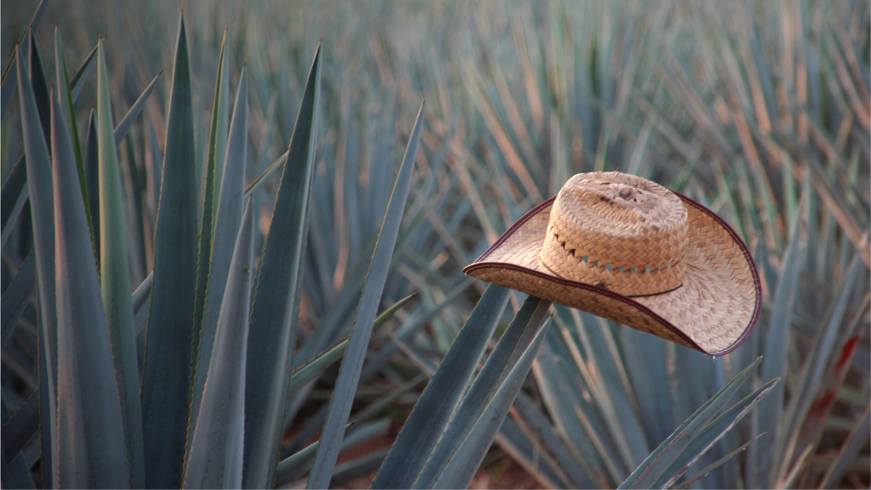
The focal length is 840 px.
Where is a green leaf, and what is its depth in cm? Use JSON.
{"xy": [173, 292], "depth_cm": 107.9}
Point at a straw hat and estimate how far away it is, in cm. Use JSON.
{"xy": [633, 260], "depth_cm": 107.6}
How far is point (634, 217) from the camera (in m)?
1.077
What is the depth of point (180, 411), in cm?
105.9
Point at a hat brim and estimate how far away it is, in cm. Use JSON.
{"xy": [667, 314], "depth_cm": 105.5}
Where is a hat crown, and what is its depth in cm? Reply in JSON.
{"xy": [618, 234], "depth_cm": 106.6}
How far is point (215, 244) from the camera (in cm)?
105.8
